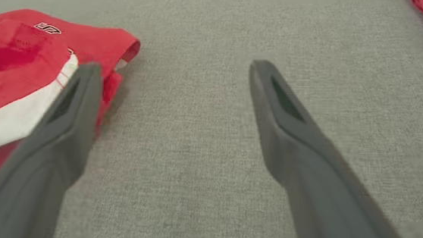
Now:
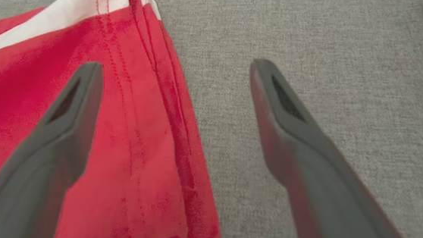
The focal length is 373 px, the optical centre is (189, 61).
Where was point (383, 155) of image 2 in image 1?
[384, 40]
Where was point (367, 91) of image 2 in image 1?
[372, 21]
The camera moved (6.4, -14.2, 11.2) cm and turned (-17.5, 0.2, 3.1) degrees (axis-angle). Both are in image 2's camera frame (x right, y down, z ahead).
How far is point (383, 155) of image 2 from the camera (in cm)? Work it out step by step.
In image 1: (384, 40)
Lens distortion: small
Without the rotation = (384, 40) rotated by (17.5, -0.2, -3.1) degrees = (392, -92)
Parallax in y = -92 − 155 = -247 px
Pixels from centre = -92 − 61 = -153 px
Depth = (focal length × move down − pixels from centre × move ahead) ÷ parallax = (373 × (-14.2) − (-153) × 11.2) ÷ (-247) = (-5296.6 − (-1713.6)) ÷ (-247) = -3583 ÷ (-247) = 14.5 cm
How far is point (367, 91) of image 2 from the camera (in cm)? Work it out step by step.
In image 1: (372, 21)
Lens distortion: small
Without the rotation = (372, 21) rotated by (17.5, -0.2, -3.1) degrees = (381, -113)
Parallax in y = -113 − 91 = -204 px
Pixels from centre = -113 − 61 = -174 px
Depth = (focal length × move down − pixels from centre × move ahead) ÷ parallax = (373 × (-14.2) − (-174) × 11.2) ÷ (-204) = (-5296.6 − (-1948.8)) ÷ (-204) = -3347.8 ÷ (-204) = 16.4 cm
